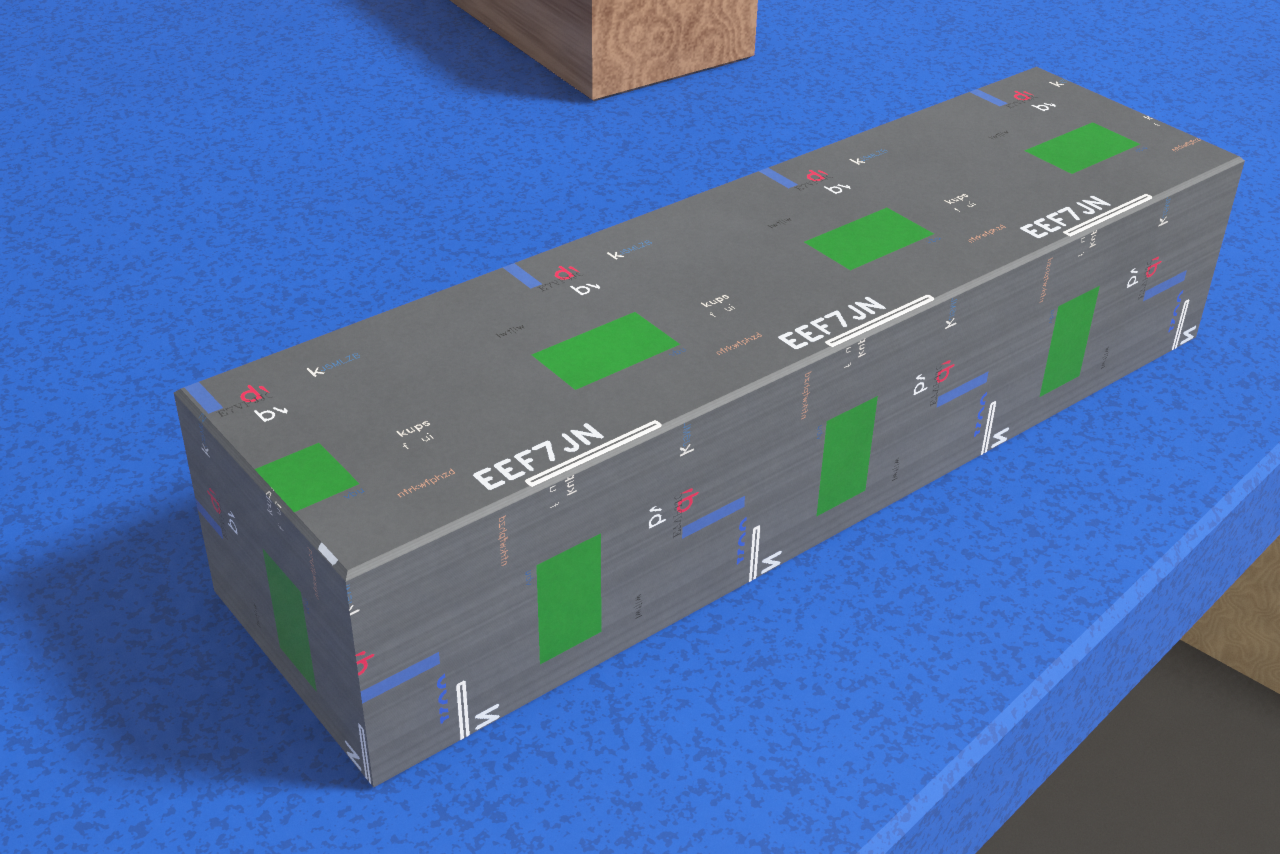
Has the box at (684,401) got more than 20 inches of space between it and the camera? Write 1 for yes and 0 for no.
0
Is the spot at pixel (678,311) in front of the spot at pixel (1156,11), as seen from the camera? Write 1 for yes and 0 for no.
1
From this vantage point, how far off is the spot at pixel (198,17)? I need it in inches. Answer in a sentence.
The spot at pixel (198,17) sits 16.4 inches from the camera.
Quick one: how much further out is the spot at pixel (211,226) than the spot at pixel (469,807)? I need it in inches. Answer in a sentence.
Depth-wise, the spot at pixel (211,226) exceeds the spot at pixel (469,807) by 4.8 inches.
i need the depth for the spot at pixel (255,463)
I need it in inches. Answer in a sentence.
The spot at pixel (255,463) appears at a camera distance of 8.0 inches.
Let me know the depth of the spot at pixel (1201,205). I need it in inches. Answer in a sentence.
Along the camera's viewing axis, the spot at pixel (1201,205) is 10.8 inches out.
If you stretched a string from the box at (684,401) straight to the spot at pixel (469,807), how long would it be? I need it in inches. Answer in a sentence.
A straight line from the box at (684,401) to the spot at pixel (469,807) would be 2.4 inches long.
how far between the spot at pixel (678,311) and the spot at pixel (1156,11)
I need it in inches. Answer in a sentence.
Measured point to point, the spot at pixel (678,311) and the spot at pixel (1156,11) are 10.1 inches apart.
